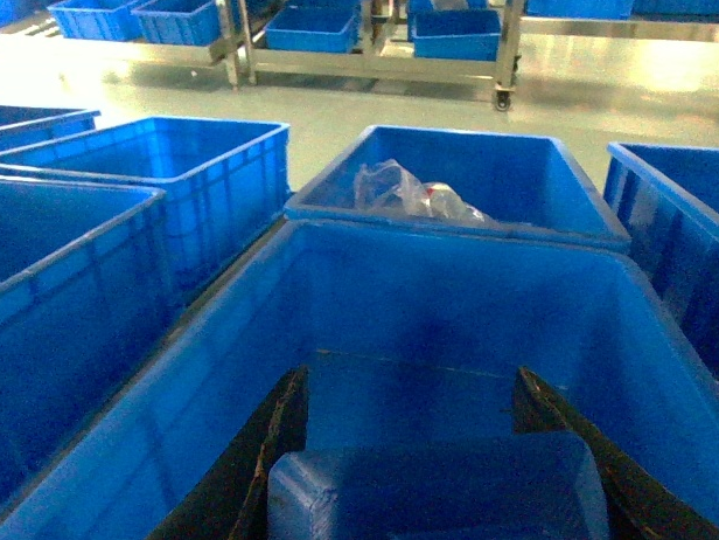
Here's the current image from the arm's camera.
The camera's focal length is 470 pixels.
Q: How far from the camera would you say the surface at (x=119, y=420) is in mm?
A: 237 mm
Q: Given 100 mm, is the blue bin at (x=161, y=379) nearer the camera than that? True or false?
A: false
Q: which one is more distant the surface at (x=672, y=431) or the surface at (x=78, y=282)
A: the surface at (x=78, y=282)
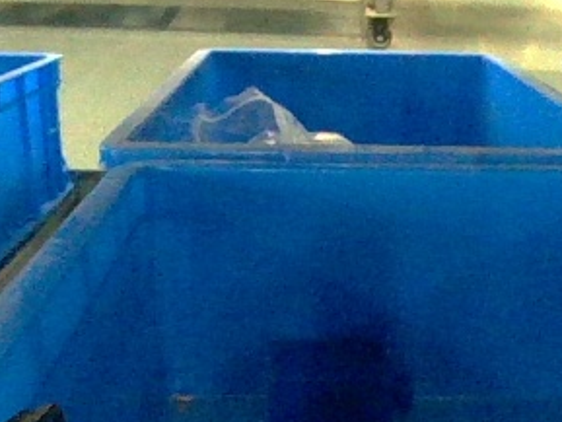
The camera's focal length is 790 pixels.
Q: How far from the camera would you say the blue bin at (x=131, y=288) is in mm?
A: 427 mm
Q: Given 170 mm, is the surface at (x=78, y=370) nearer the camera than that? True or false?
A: false
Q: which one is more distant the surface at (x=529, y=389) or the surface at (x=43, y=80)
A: the surface at (x=43, y=80)
